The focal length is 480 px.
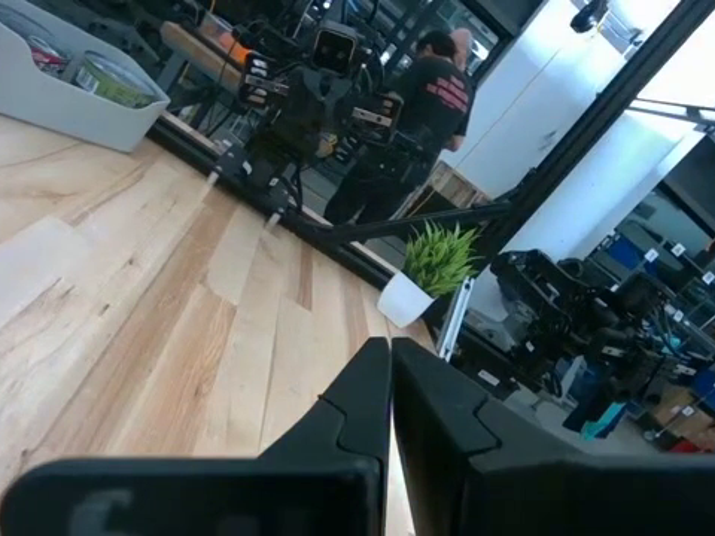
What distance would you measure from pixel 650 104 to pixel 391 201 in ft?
9.336

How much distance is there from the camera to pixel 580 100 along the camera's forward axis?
481.9cm

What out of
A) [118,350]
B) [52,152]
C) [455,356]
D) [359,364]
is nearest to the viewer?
[359,364]

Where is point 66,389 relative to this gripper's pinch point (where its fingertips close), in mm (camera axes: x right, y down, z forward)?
(-177, 50, 164)

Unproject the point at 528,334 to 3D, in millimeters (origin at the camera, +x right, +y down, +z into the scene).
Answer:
(331, 129, 940)

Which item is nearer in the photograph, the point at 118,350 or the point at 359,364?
the point at 359,364

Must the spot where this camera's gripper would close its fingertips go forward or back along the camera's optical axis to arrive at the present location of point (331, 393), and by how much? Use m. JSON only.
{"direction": "back", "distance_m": 0.034}

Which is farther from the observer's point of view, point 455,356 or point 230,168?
point 455,356

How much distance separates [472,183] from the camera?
5.397 meters

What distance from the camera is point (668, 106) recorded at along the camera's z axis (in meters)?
3.691

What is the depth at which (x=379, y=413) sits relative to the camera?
0.228ft

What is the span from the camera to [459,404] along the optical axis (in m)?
0.072

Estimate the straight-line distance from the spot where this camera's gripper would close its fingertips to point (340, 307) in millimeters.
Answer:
532

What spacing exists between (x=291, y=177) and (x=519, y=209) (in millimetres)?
360

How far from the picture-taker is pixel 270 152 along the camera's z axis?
2.339 feet

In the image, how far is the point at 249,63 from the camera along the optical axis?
1.789 feet

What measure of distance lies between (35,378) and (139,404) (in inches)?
2.36

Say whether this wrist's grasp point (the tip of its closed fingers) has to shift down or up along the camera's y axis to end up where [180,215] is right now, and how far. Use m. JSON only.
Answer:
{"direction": "up", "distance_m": 0.081}

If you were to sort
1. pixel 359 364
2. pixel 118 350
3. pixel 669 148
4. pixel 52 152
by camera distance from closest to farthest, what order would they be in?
pixel 359 364 → pixel 118 350 → pixel 52 152 → pixel 669 148

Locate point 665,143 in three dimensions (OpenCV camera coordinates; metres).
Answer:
(2.876, -1.163, 4.529)

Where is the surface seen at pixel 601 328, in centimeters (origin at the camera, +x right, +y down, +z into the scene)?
(42.1, 10.5, 83.7)

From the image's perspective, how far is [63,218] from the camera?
0.401 m

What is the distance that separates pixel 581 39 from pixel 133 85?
5.190 metres

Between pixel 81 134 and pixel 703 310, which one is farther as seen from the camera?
pixel 703 310

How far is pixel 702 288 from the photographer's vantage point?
192.48 inches

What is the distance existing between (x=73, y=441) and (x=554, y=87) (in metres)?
5.404

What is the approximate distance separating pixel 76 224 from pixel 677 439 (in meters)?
6.368
